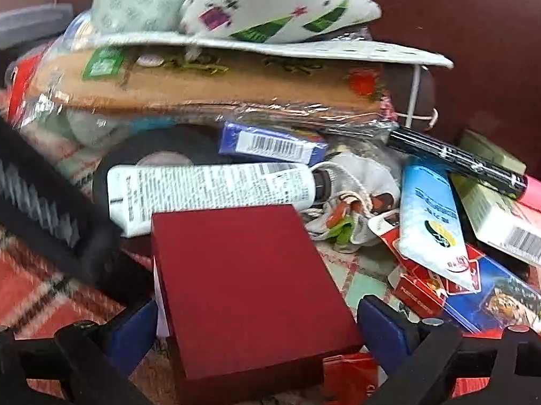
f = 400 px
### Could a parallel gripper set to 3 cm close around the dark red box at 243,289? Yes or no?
No.

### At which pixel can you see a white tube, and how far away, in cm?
206,188, 19 cm

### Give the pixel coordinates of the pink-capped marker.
461,157

